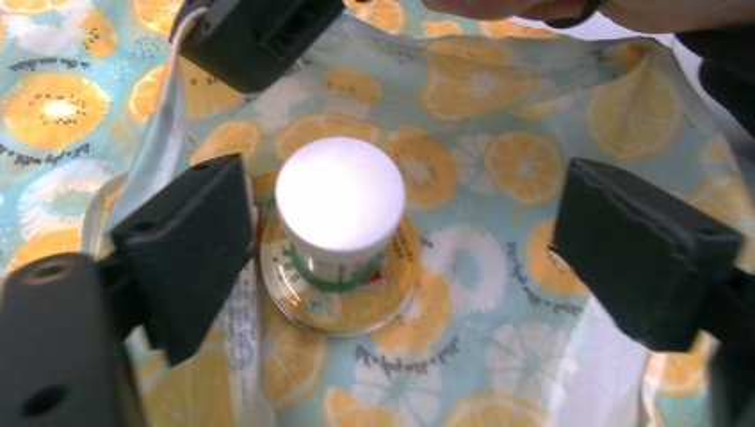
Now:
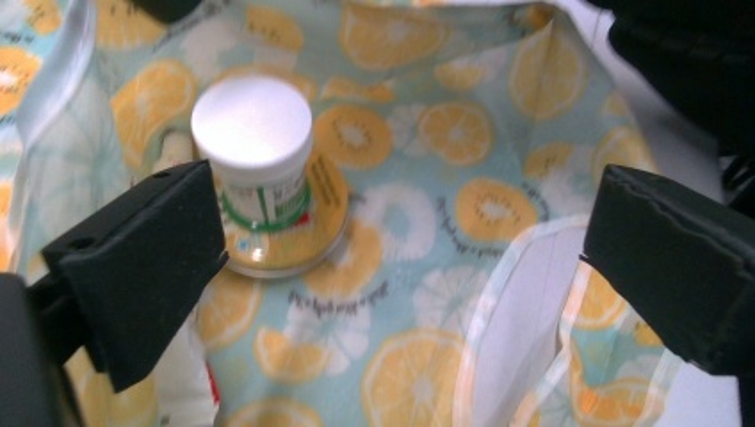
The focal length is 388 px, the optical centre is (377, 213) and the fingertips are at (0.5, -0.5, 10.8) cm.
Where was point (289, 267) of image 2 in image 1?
[361, 328]
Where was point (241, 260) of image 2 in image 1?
[311, 318]
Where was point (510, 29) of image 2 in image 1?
[600, 70]
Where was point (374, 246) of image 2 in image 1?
[443, 297]
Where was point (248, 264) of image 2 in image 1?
[318, 322]
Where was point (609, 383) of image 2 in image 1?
out of view
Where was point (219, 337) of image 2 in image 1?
[286, 396]
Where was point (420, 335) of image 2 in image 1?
[494, 401]
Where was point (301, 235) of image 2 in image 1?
[374, 294]
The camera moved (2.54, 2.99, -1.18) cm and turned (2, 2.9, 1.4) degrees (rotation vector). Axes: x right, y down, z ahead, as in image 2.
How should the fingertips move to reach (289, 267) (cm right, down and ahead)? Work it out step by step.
Same point in image 1: (361, 328)
Lens distortion: small
With the camera's turn undone = (361, 328) rotated by (-2, -2.9, -1.4) degrees = (344, 344)
Shift in y = 344 - 267 = 77 px
Pixels from centre = 344 - 213 = 131 px
Depth = (focal length * move down - pixels from centre * move ahead) / shift = (388 * 2.99 - 131 * (-1.18)) / 77 = (1160.12 - (-154.58)) / 77 = 1314.7 / 77 = 17.1 cm
Right of the camera = (x - centre x) * depth / focal length = (289 - 377) * 17.1 / 388 = -3.9 cm
Down from the camera = (y - centre y) * depth / focal length = (267 - 213) * 17.1 / 388 = 2.4 cm
Offset = (right, down, depth) - fingertips = (-3.9, 2.4, 17.1) - (0.5, -0.5, 10.8) = (-4.4, 2.9, 6.3) cm
Between the fingers? no
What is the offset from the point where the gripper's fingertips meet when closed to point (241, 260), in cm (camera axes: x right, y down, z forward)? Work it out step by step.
Same point in image 1: (311, 318)
Lens distortion: small
With the camera's turn undone = (311, 318) rotated by (-2, -2.9, -1.4) degrees = (293, 336)
Shift in y = 336 - 260 = 76 px
Pixels from centre = 336 - 213 = 123 px
Depth = (focal length * move down - pixels from centre * move ahead) / shift = (388 * 2.99 - 123 * (-1.18)) / 76 = (1160.12 - (-145.14)) / 76 = 1305.26 / 76 = 17.2 cm
Right of the camera = (x - centre x) * depth / focal length = (241 - 377) * 17.2 / 388 = -6.0 cm
Down from the camera = (y - centre y) * depth / focal length = (260 - 213) * 17.2 / 388 = 2.1 cm
Offset = (right, down, depth) - fingertips = (-6.0, 2.1, 17.2) - (0.5, -0.5, 10.8) = (-6.5, 2.6, 6.4) cm
Between the fingers? no
